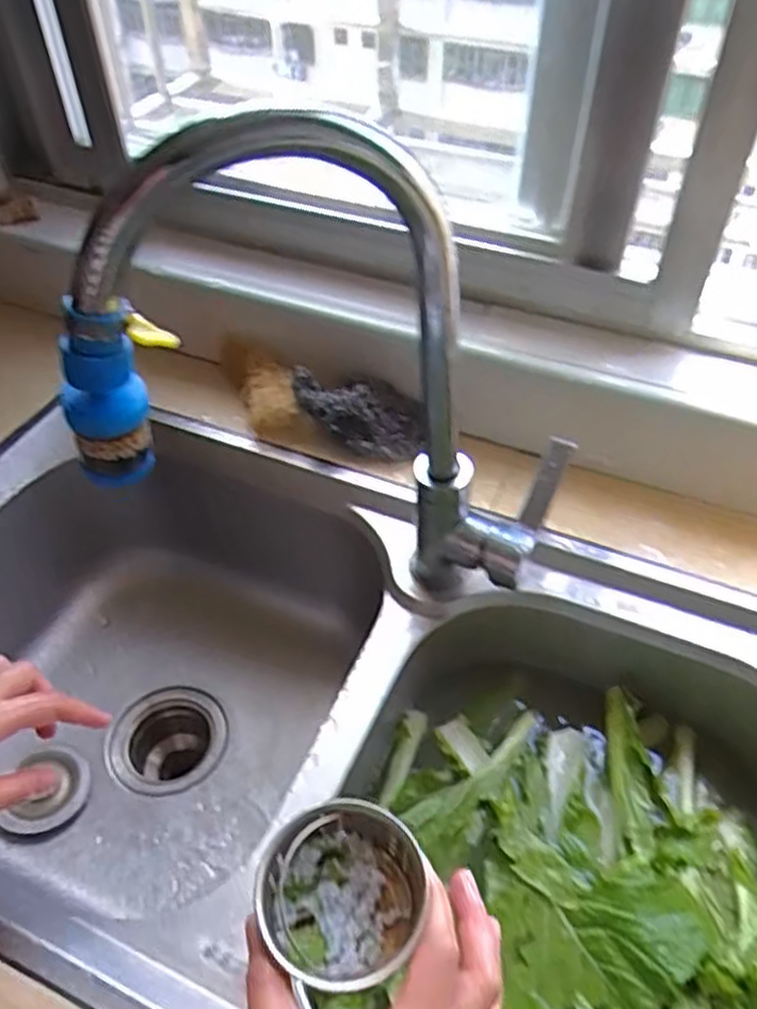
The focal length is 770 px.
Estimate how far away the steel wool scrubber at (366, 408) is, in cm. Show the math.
Endpoints: (298, 406), (425, 427)
True size ~ 11.8 cm
Size in pixels = sqrt((425 - 298)**2 + (427 - 406)**2) = 129 px
Depth = focal length * true size / size in pixels = 770 * 11.8 / 129 = 70.4 cm
